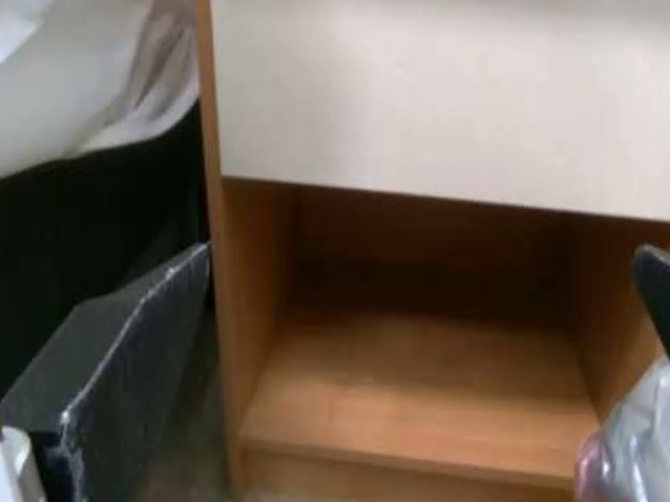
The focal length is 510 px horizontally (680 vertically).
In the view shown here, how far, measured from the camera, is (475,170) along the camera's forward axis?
374mm

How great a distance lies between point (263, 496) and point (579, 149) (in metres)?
0.407

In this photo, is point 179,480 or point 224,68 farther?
point 179,480

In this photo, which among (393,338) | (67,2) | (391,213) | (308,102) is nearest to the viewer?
(67,2)

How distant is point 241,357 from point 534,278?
42.4cm

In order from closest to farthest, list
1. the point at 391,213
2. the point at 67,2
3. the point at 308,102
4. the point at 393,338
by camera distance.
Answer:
the point at 67,2 → the point at 308,102 → the point at 393,338 → the point at 391,213

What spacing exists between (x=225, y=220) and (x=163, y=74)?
0.349 ft

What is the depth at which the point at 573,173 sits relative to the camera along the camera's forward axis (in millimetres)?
363

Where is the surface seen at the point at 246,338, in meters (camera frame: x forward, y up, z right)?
(0.517, -0.065, -0.086)

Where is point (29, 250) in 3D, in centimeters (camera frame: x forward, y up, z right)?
(32.4, 0.0, -18.4)

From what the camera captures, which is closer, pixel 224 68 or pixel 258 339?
pixel 224 68

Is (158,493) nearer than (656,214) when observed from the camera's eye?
No

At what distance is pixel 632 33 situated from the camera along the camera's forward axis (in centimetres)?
32.4

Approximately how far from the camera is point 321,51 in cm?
36.3

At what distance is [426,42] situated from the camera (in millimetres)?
348

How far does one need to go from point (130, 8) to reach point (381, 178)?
0.682ft

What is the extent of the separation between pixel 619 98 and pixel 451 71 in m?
0.118

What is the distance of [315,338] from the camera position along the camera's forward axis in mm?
620

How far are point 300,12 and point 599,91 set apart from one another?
0.693ft

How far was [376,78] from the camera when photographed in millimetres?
363

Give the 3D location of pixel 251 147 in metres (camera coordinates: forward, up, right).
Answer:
(0.398, 0.059, -0.063)

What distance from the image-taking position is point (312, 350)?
0.607 m

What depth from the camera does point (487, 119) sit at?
360 mm
